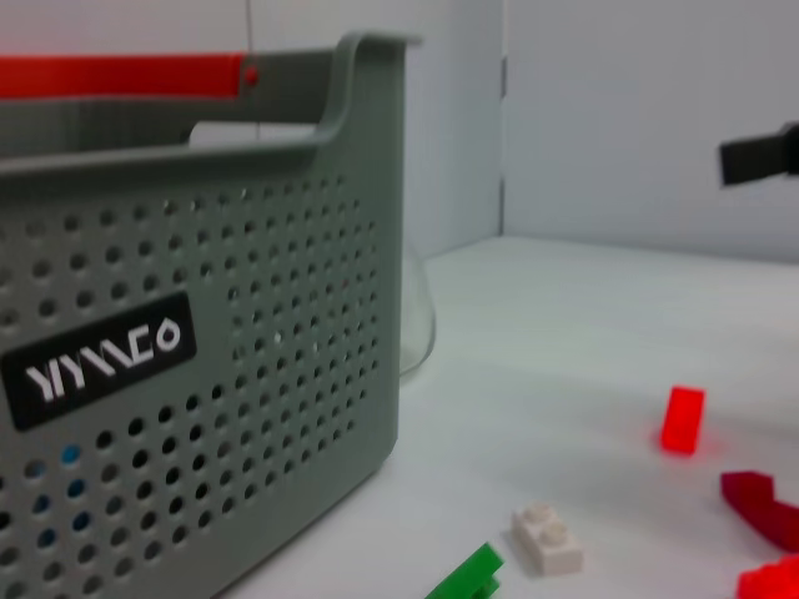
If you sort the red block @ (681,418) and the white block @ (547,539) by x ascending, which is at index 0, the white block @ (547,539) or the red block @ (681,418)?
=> The white block.
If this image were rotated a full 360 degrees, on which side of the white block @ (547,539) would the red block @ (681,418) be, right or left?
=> Right.
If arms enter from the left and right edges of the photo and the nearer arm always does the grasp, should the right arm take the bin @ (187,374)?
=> No.
